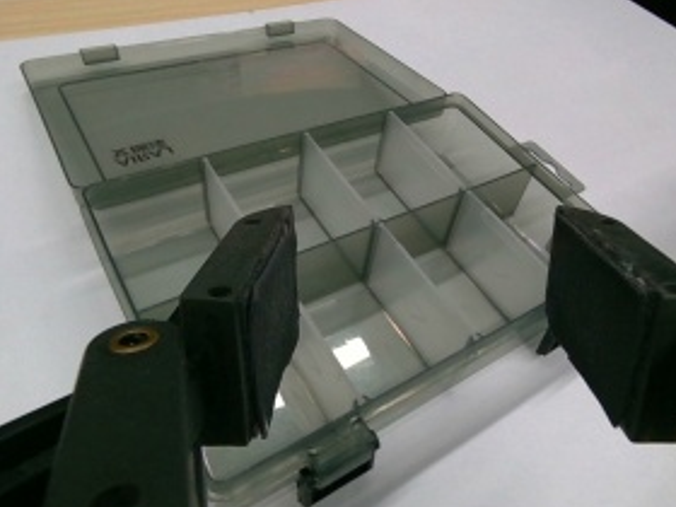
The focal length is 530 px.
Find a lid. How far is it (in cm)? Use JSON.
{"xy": [148, 105], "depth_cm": 29.8}
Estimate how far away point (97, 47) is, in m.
0.317
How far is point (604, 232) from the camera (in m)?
0.094
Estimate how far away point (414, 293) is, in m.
0.209
